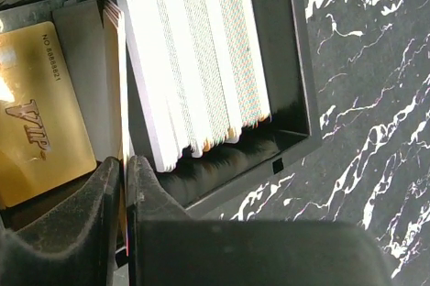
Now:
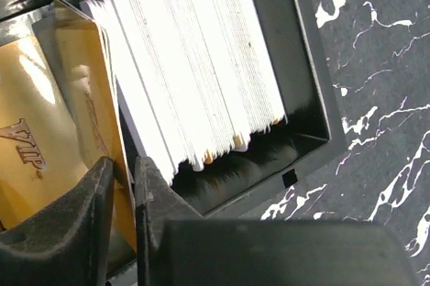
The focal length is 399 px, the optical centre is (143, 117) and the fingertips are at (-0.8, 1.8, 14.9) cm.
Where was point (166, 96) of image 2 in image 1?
[178, 87]
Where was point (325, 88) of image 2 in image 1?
[309, 91]
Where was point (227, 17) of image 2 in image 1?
[232, 23]
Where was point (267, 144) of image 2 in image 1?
[252, 138]
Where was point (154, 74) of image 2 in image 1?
[170, 66]
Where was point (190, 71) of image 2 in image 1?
[198, 67]
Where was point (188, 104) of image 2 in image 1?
[199, 98]
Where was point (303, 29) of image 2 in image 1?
[297, 39]
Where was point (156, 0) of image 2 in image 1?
[177, 0]
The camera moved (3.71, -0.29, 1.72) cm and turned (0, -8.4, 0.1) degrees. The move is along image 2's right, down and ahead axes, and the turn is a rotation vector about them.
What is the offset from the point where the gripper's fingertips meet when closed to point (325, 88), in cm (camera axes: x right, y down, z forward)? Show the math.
Match in image 1: (309, 91)
Lens distortion: small
Without the rotation = (309, 91) rotated by (0, 8.4, -0.1) degrees = (383, 89)
Disparity in x = 383 − 325 = 58 px
Pixels from centre = 383 − 143 = 240 px
Depth = (focal length × move right − pixels from centre × move ahead) ÷ disparity = (399 × 3.71 − 240 × 1.72) ÷ 58 = (1480.29 − 412.8) ÷ 58 = 1067.49 ÷ 58 = 18.4 cm
Right of the camera = (x − centre x) × depth ÷ focal length = (325 − 143) × 18.4 ÷ 399 = 8.4 cm
Down from the camera = (y − centre y) × depth ÷ focal length = (88 − 117) × 18.4 ÷ 399 = -1.3 cm
From the fingertips = (right, down, depth) − fingertips = (8.4, -1.3, 18.4) − (-0.8, 1.8, 14.9) = (9.2, -3.1, 3.5) cm
Between the fingers? no
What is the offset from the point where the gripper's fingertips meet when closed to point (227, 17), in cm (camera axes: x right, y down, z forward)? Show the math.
Match in image 1: (232, 23)
Lens distortion: small
Without the rotation = (232, 23) rotated by (0, 8.4, -0.1) degrees = (296, 19)
Disparity in x = 296 − 227 = 69 px
Pixels from centre = 296 − 143 = 153 px
Depth = (focal length × move right − pixels from centre × move ahead) ÷ disparity = (399 × 3.71 − 153 × 1.72) ÷ 69 = (1480.29 − 263.16) ÷ 69 = 1217.13 ÷ 69 = 17.6 cm
Right of the camera = (x − centre x) × depth ÷ focal length = (227 − 143) × 17.6 ÷ 399 = 3.7 cm
Down from the camera = (y − centre y) × depth ÷ focal length = (17 − 117) × 17.6 ÷ 399 = -4.4 cm
From the fingertips = (right, down, depth) − fingertips = (3.7, -4.4, 17.6) − (-0.8, 1.8, 14.9) = (4.5, -6.2, 2.7) cm
Between the fingers? no
